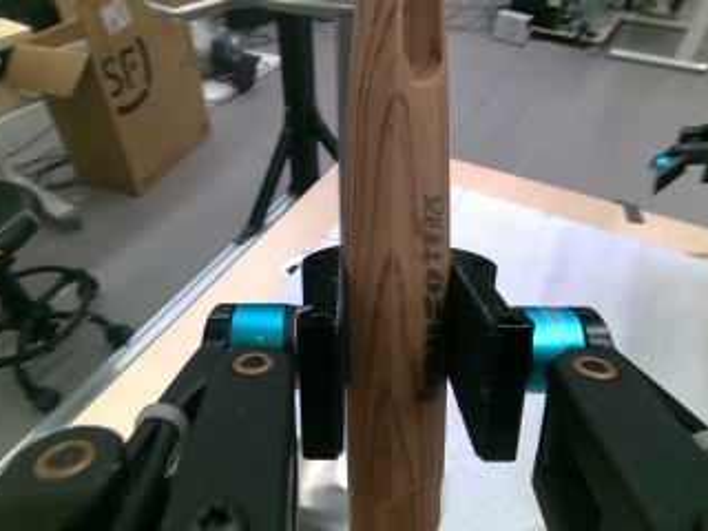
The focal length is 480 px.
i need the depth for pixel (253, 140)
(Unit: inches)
80.3
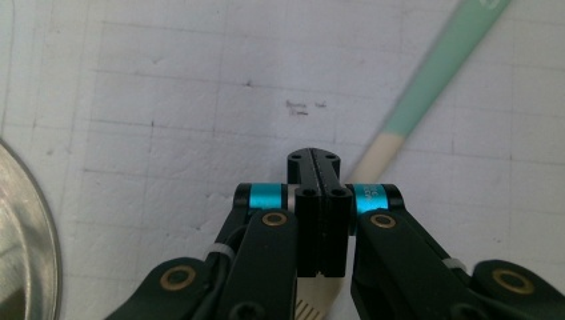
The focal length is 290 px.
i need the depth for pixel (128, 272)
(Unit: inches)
4.2
